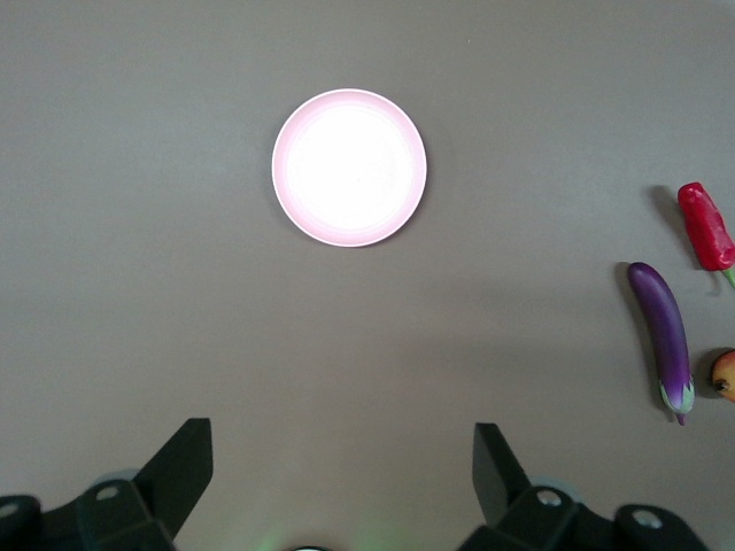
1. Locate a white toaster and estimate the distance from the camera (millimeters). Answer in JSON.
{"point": null, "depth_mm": null}
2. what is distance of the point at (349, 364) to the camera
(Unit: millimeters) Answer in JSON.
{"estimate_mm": 630}
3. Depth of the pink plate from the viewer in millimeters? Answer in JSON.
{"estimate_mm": 584}
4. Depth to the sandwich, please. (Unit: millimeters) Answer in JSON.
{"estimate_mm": null}
